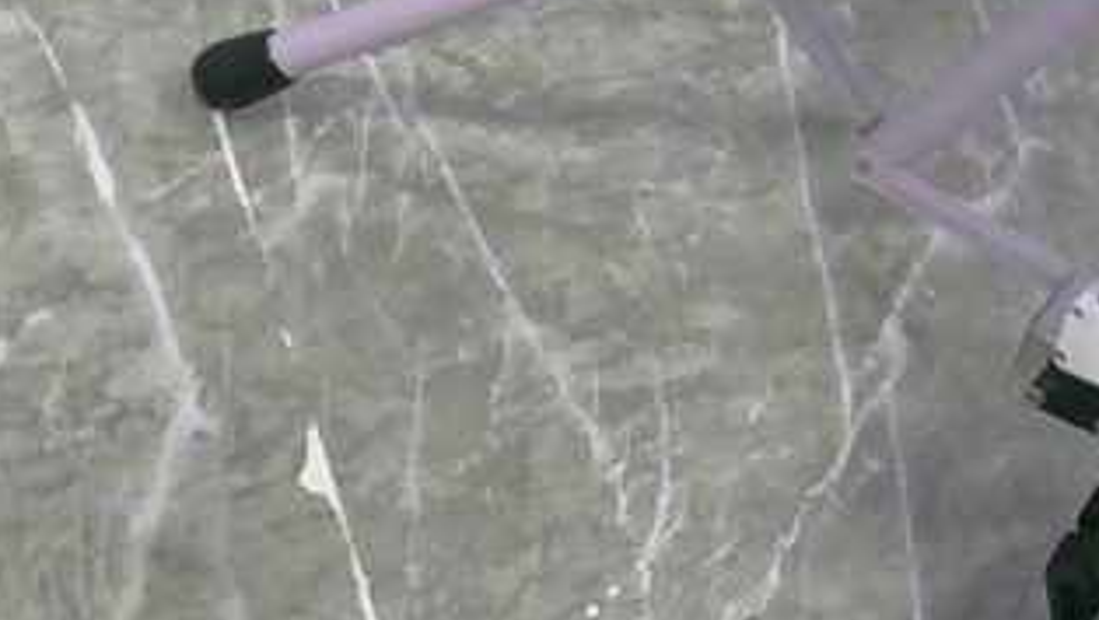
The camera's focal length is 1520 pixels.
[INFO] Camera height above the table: 37.8 centimeters.
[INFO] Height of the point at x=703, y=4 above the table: 0.0 centimeters.
